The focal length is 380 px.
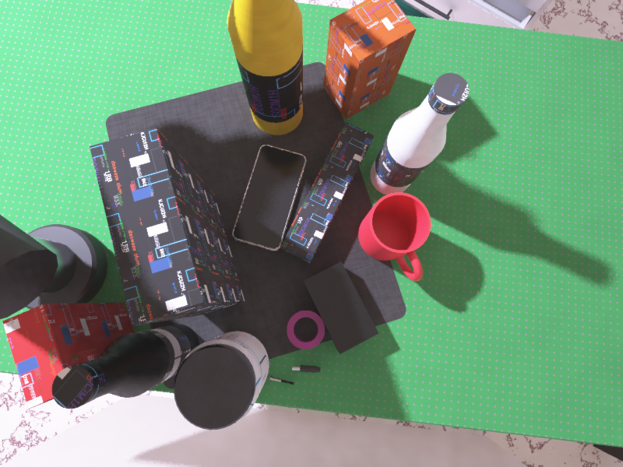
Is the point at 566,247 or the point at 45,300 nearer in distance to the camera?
the point at 45,300

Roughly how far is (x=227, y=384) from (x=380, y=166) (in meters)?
0.31

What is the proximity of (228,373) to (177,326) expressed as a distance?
138mm

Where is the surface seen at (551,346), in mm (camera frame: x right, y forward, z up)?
(327, 515, -154)

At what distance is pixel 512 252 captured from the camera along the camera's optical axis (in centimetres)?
53.6

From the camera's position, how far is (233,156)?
551 mm

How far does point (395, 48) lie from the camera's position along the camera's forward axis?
0.45 metres

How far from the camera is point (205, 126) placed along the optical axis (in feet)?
1.83

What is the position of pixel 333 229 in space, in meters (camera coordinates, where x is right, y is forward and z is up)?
(0.031, 0.536, 0.005)

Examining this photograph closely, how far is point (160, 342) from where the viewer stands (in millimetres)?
387

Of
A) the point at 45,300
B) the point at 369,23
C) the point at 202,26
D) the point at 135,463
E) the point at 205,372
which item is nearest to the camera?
the point at 205,372

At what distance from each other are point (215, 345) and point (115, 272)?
0.23 m

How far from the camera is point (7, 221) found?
0.39 m

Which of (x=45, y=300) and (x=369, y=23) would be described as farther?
(x=45, y=300)

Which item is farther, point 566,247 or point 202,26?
point 202,26

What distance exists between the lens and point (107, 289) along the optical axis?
516mm

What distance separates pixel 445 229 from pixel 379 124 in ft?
0.60

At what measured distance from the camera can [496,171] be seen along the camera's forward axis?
55.6 cm

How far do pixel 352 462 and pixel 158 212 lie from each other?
36.62 inches

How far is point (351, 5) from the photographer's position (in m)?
1.62

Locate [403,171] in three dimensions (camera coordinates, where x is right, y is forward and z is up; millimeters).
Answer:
(108, 448, 73)

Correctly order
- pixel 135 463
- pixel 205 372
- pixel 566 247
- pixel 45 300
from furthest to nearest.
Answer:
1. pixel 135 463
2. pixel 566 247
3. pixel 45 300
4. pixel 205 372

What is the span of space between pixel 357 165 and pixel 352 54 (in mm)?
139
